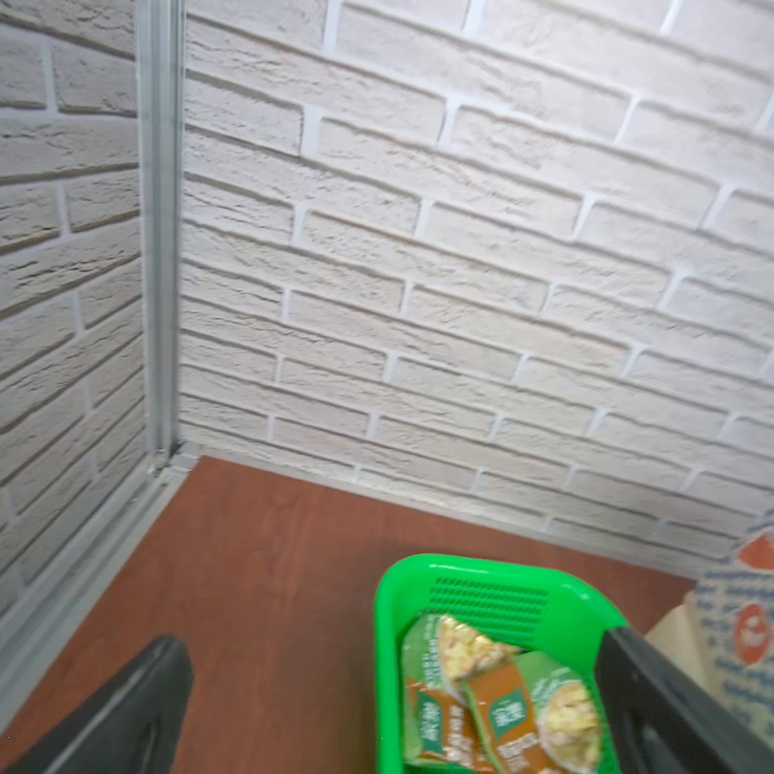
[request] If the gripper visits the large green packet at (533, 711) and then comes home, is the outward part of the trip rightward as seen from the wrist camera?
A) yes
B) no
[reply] A) yes
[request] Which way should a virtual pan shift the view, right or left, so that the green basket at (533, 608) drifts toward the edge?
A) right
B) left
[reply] B) left
